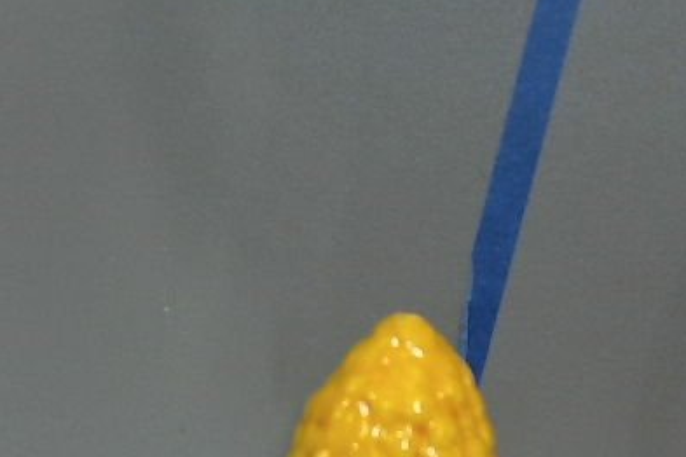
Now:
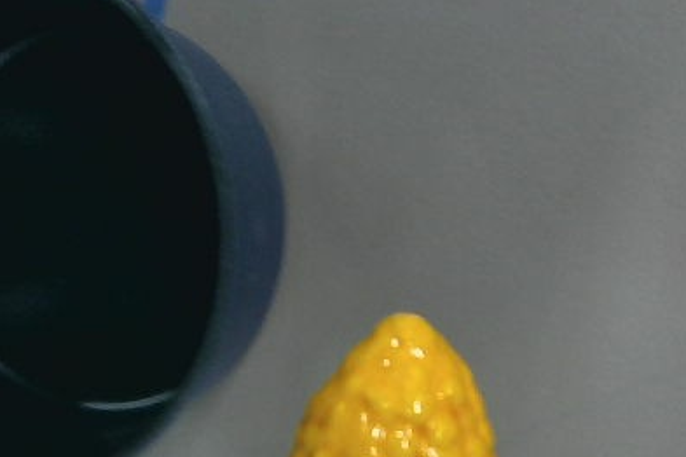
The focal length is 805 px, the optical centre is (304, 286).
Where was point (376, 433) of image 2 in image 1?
moved
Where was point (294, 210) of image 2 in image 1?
out of view
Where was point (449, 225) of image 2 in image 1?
out of view
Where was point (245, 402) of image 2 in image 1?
out of view
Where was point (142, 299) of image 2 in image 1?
out of view
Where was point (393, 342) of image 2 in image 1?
moved
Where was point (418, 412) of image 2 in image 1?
moved
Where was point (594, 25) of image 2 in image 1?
out of view
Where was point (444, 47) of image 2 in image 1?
out of view
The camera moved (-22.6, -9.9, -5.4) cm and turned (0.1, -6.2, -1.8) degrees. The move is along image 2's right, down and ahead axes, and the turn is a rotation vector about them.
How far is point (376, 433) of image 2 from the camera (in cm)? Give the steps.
Same point in image 1: it moved, so can't triangulate
Depth ≈ 13.5 cm
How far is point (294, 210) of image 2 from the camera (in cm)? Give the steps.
Same point in image 1: out of view, so can't triangulate
Depth ≈ 31.0 cm
